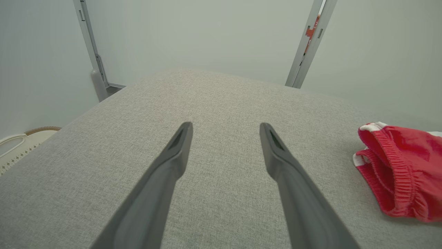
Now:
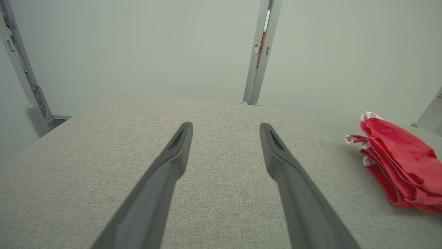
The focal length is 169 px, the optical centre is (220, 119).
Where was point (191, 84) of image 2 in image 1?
[235, 63]
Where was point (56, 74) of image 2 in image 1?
[114, 45]
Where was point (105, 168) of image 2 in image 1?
[169, 124]
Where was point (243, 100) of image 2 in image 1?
[287, 81]
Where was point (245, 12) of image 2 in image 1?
out of view
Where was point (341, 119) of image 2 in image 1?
[398, 111]
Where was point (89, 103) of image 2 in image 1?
[140, 74]
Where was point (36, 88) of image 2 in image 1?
[96, 56]
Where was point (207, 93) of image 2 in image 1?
[249, 73]
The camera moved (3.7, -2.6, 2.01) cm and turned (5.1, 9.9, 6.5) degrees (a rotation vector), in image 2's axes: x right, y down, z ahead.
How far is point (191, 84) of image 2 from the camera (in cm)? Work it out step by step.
Match in image 1: (235, 63)
Lens distortion: small
With the camera's turn undone = (235, 63) rotated by (-5.1, -9.9, -6.5) degrees = (200, 79)
Shift in x = 200 - 191 = 9 px, too small to triangulate
Depth by eye ≈ 77.2 cm
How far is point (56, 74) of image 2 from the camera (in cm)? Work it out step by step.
Match in image 1: (114, 45)
Lens distortion: too large to triangulate
Depth by eye ≈ 73.0 cm
